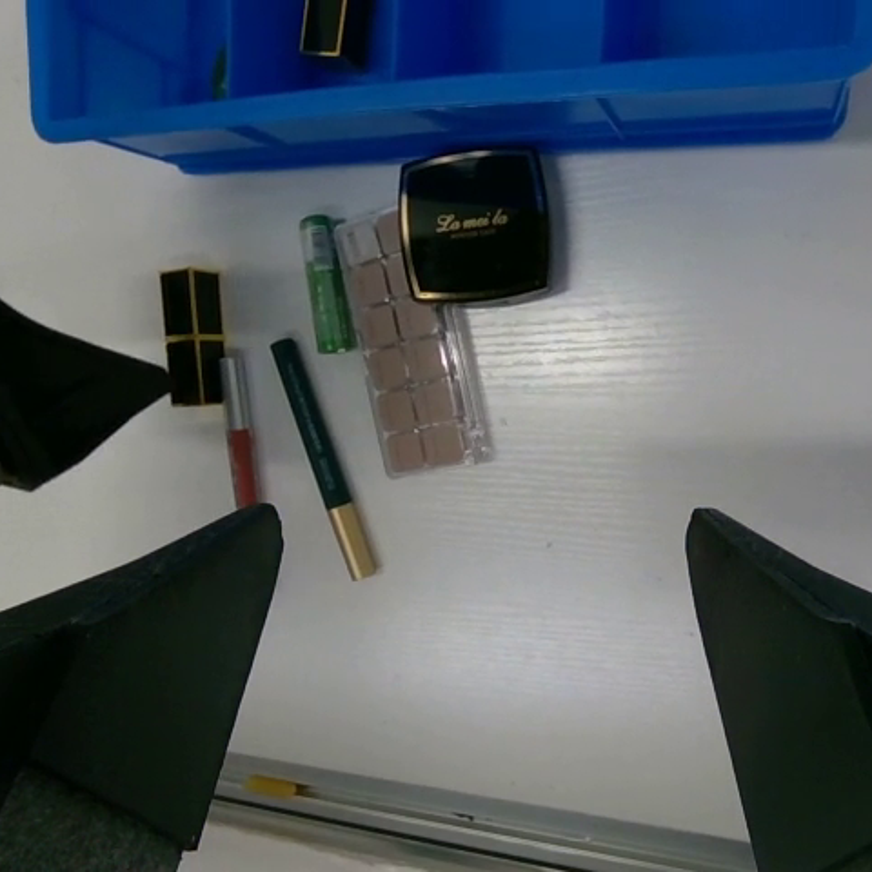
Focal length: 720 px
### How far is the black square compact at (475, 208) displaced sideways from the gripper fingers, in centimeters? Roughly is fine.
Left: 1 centimeter

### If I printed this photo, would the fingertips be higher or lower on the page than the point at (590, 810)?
Higher

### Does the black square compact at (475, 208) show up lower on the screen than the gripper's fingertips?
No

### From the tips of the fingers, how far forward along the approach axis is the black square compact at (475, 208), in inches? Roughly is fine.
8 inches

